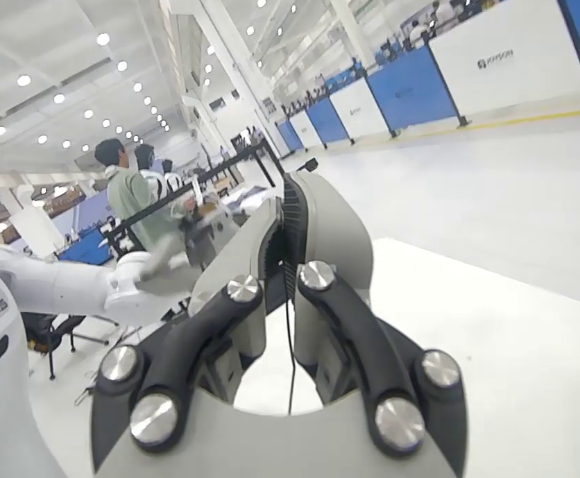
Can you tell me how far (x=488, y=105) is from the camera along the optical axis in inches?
138.80

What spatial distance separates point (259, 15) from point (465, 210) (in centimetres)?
570.1

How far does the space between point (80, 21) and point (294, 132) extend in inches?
163.19

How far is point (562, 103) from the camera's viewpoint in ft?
9.496

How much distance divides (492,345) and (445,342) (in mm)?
75

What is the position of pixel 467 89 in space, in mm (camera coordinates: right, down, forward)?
(2025, -1666, 3589)

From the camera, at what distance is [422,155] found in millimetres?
3894

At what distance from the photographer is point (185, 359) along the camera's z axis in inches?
2.87

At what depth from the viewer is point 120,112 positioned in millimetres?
6103

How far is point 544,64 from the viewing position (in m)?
2.722

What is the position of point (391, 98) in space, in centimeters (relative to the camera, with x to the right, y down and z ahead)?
(151.7, -201.4, 462.2)

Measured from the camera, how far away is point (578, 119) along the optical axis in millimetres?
2658

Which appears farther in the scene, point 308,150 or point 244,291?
point 308,150

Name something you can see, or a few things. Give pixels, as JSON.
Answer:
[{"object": "black strand", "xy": [293, 359]}]

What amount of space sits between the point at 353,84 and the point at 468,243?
3.751m

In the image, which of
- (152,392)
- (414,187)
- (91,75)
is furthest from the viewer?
(91,75)

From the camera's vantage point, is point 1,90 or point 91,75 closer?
point 1,90

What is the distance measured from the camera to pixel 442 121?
453.6cm
